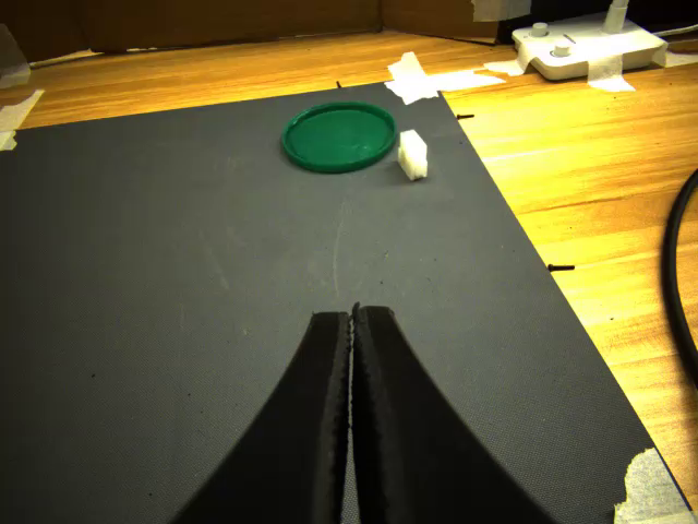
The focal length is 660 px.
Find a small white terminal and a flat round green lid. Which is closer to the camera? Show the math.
Small white terminal: at (411, 153), depth ≈ 38.0 cm
Flat round green lid: at (340, 137), depth ≈ 42.8 cm
Compare the depths: 38.0 < 42.8
Closer: small white terminal
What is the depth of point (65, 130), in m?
0.454
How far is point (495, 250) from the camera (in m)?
0.343
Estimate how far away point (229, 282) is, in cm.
33.8
